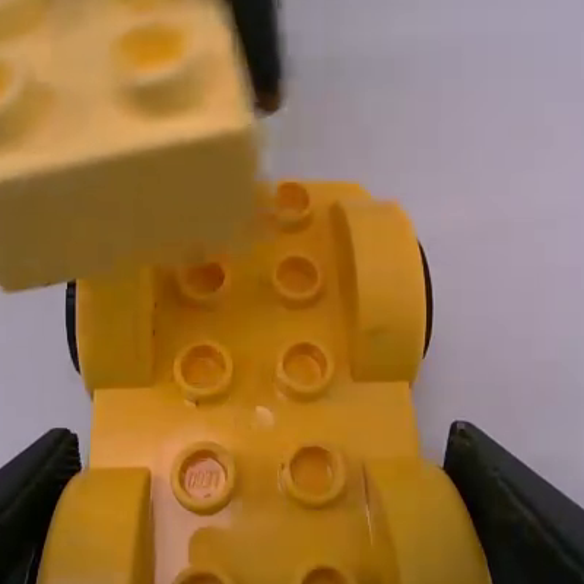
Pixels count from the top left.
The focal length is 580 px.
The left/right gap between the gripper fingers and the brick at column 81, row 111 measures 1.7 centimeters left.
